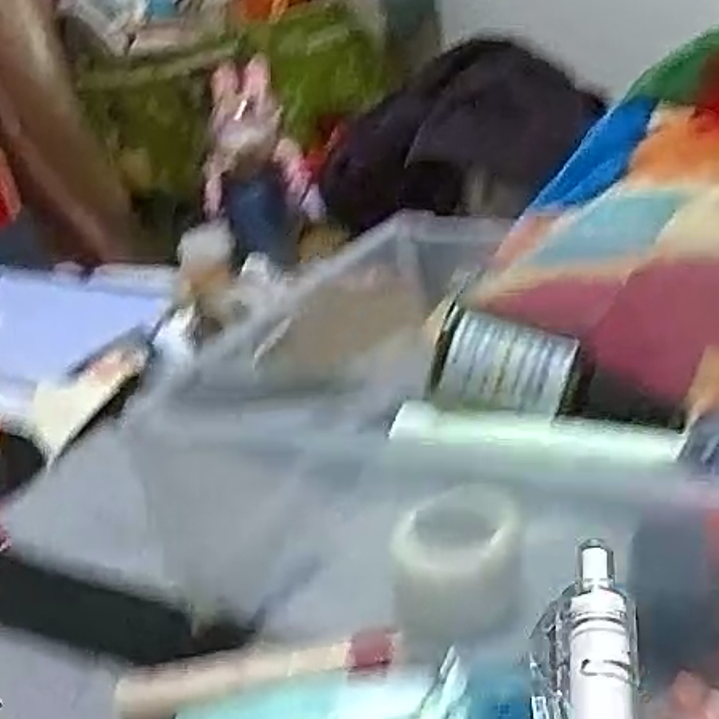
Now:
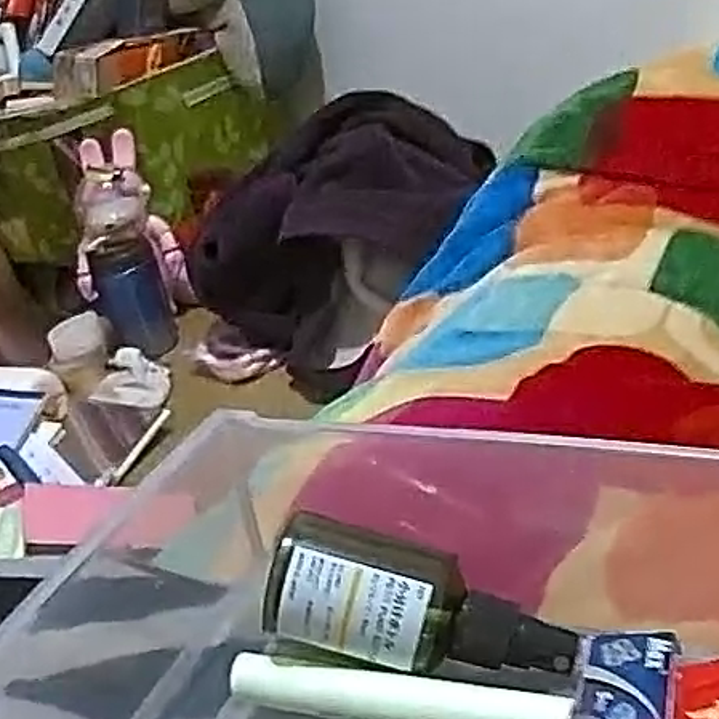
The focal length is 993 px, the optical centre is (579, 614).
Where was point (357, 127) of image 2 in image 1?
[484, 64]
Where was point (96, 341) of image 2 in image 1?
[225, 251]
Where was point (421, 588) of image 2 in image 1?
[564, 357]
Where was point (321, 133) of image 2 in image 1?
[450, 69]
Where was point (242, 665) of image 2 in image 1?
[404, 416]
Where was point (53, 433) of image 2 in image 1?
[184, 325]
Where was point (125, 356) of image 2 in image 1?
[253, 265]
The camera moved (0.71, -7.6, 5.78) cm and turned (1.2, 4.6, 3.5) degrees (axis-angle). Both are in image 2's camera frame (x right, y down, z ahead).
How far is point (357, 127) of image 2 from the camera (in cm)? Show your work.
Same point in image 1: (484, 64)
Lens distortion: too large to triangulate
Depth: about 99.4 cm
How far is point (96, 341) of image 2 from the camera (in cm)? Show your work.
Same point in image 1: (225, 251)
Lens distortion: too large to triangulate
Depth: about 100.3 cm
